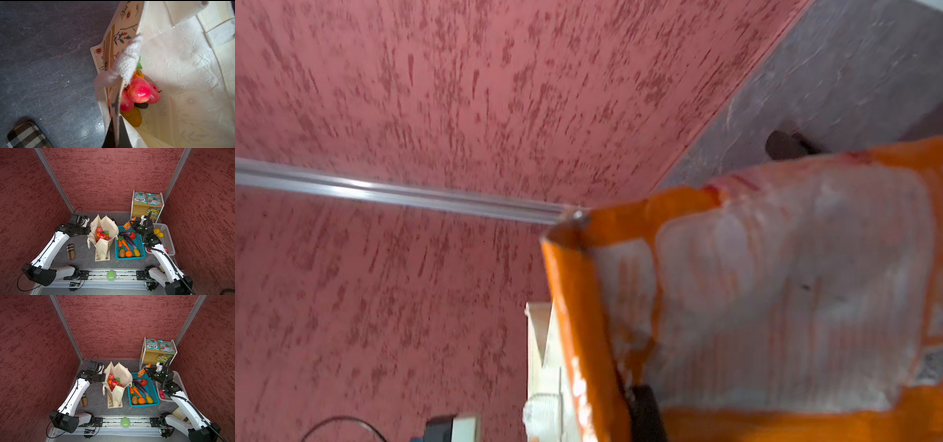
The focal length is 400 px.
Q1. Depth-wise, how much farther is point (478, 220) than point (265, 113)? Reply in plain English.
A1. Point (478, 220) is 0.254 metres farther back.

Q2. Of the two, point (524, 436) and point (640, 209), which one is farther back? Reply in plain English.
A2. Point (524, 436) is further away.

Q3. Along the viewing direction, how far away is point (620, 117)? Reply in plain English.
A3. Depth: 0.681 metres.

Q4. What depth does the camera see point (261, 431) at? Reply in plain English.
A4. I'd estimate 0.696 metres.

